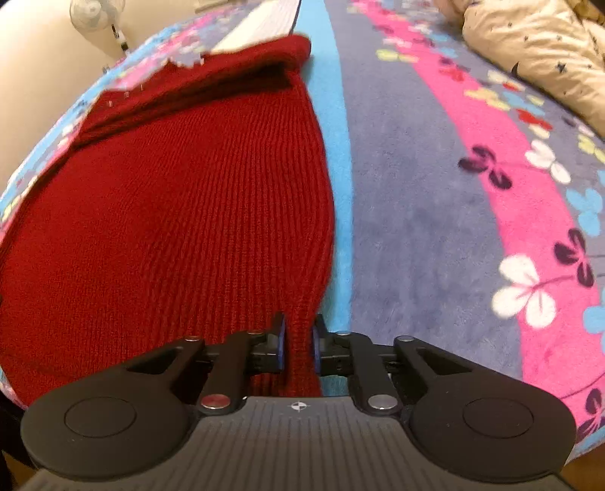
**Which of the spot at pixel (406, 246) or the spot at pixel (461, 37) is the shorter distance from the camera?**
Out of the spot at pixel (406, 246) and the spot at pixel (461, 37), closest to the camera is the spot at pixel (406, 246).

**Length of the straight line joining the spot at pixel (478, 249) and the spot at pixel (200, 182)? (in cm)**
The estimated distance from the spot at pixel (200, 182) to the spot at pixel (478, 249) is 24.7 cm.

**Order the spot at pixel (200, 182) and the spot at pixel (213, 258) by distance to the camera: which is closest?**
Between the spot at pixel (200, 182) and the spot at pixel (213, 258), the lens is nearest to the spot at pixel (213, 258).

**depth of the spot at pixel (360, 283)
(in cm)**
By my estimate, the spot at pixel (360, 283) is 18.8 cm from the camera.

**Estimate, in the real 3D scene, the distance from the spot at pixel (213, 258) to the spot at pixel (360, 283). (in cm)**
From the spot at pixel (213, 258) to the spot at pixel (360, 283) it is 10.0 cm.

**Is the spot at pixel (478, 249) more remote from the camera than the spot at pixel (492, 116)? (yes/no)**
No

